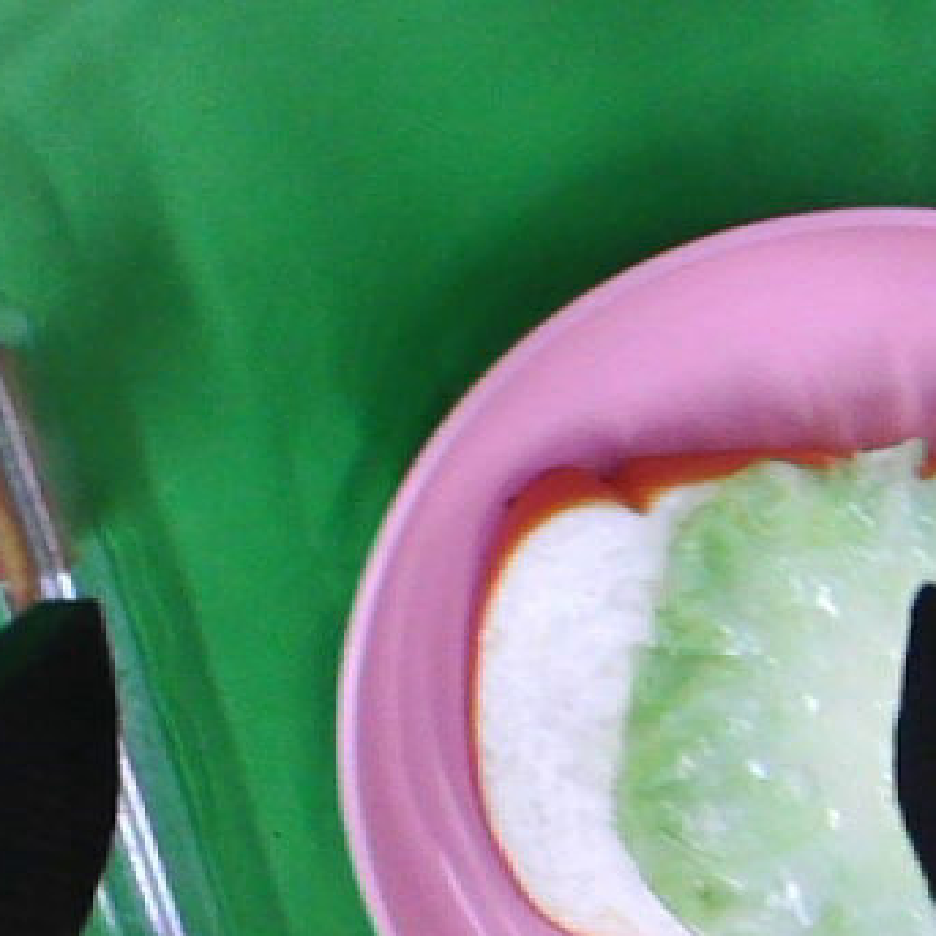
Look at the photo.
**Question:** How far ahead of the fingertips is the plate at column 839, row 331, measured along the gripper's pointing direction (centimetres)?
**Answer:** Approx. 15.3 cm.

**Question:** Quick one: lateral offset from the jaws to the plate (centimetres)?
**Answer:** Maybe 7.0 cm right.

